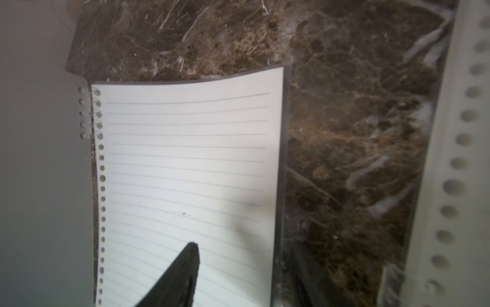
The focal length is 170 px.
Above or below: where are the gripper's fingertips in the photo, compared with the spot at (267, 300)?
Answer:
In the photo, the gripper's fingertips are above the spot at (267, 300).
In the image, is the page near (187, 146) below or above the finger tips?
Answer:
The page near (187, 146) appears above the finger tips in the image.
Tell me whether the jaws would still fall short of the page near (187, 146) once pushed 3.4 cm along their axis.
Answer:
Yep.
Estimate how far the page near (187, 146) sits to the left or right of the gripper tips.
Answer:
It's 5.0 cm to the left.
